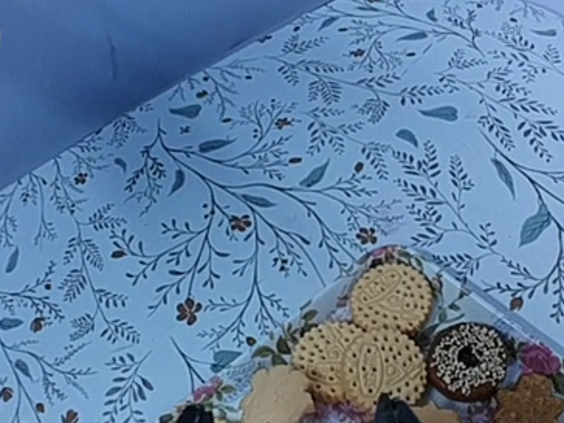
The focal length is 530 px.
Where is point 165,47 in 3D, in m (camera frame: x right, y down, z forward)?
(-0.130, -0.180, 0.555)

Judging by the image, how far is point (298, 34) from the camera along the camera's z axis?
1.718ft

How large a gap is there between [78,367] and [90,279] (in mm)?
71

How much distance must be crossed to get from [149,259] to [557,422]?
280mm

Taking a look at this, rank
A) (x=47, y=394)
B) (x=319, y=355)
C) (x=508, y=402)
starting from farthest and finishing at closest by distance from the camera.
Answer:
(x=47, y=394) > (x=319, y=355) > (x=508, y=402)

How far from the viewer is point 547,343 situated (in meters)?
0.272

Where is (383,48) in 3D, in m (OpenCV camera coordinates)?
(0.097, -0.154, 0.480)

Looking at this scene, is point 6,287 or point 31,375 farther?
point 6,287

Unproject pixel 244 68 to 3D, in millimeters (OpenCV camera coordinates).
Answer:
(-37, -138, 499)

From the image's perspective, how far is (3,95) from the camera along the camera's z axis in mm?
471

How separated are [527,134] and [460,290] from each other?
0.160 m

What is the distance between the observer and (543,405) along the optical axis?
23.8cm

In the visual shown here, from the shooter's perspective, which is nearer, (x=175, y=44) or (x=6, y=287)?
(x=6, y=287)

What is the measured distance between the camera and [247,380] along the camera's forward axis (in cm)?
29.1

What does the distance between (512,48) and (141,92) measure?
0.395m

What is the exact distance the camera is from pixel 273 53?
0.508m

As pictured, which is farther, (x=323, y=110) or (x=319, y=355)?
(x=323, y=110)

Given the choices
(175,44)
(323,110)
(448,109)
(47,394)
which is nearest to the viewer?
(47,394)

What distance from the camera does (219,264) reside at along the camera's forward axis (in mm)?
356

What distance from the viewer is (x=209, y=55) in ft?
1.957

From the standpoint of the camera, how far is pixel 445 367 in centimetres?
25.9

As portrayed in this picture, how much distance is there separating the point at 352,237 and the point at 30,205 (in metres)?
0.281

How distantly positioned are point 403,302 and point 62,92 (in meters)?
0.408
